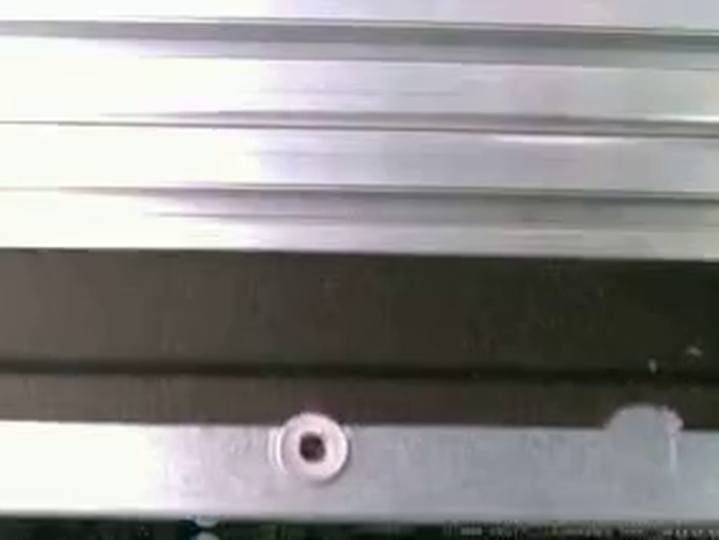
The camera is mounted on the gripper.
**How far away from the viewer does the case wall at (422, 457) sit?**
Around 0.068 m.

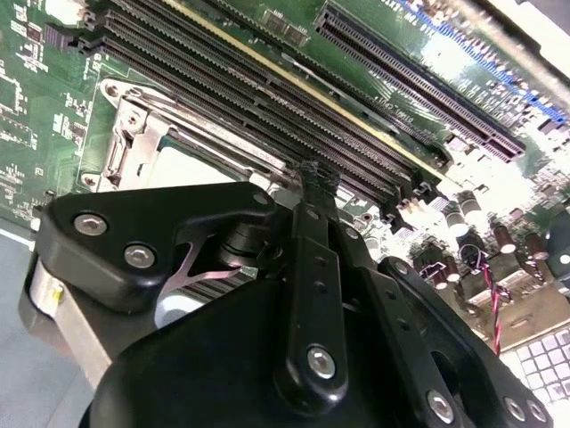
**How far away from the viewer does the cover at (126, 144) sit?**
Around 0.156 m.

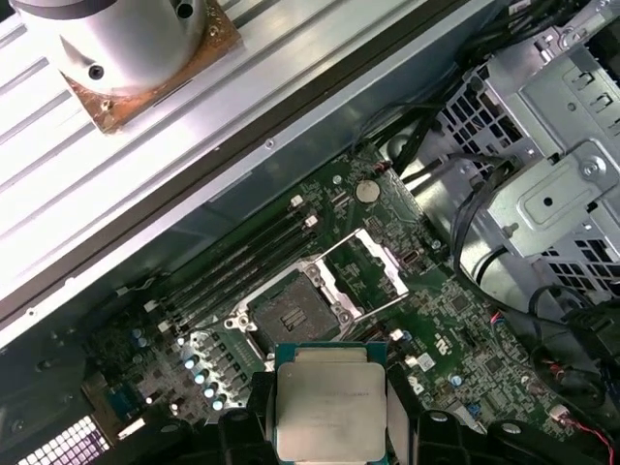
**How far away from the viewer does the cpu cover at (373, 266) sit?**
Around 0.328 m.

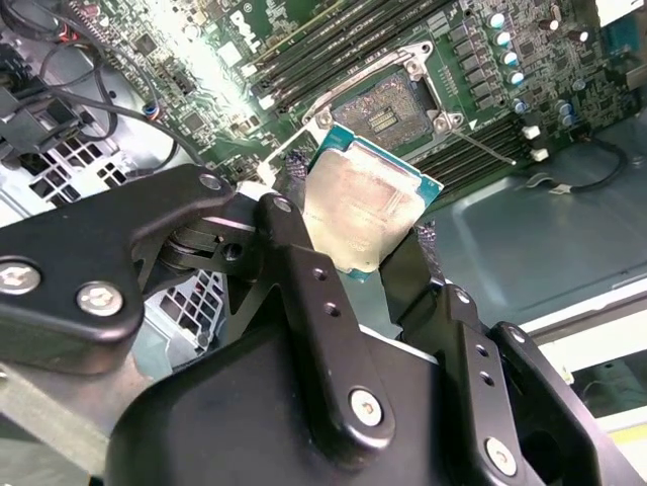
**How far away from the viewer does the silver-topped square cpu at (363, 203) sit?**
Around 0.141 m.

